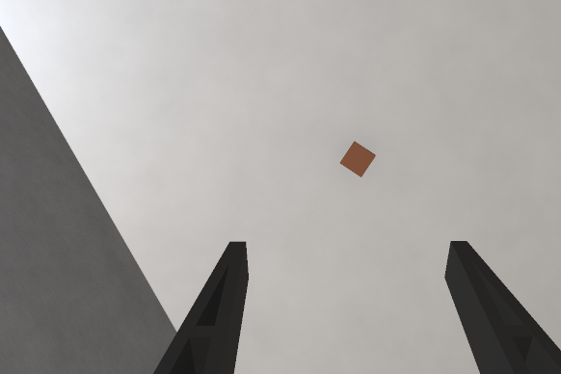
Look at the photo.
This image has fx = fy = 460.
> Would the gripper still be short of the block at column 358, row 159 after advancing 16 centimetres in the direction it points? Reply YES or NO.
YES
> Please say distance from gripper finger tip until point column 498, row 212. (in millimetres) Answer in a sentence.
The gap between the jaw tips and point column 498, row 212 is about 348 millimetres.
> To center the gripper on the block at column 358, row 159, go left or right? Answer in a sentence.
To center on the block at column 358, row 159, the arm must translate right.
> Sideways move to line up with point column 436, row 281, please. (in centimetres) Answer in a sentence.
To be in line with point column 436, row 281, the fingertips should slide 11.0 centimetres right.
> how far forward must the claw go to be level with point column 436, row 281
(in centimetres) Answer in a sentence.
Point column 436, row 281 lies ahead of the gripper tips, along the gripper axis, by 24.1 centimetres.
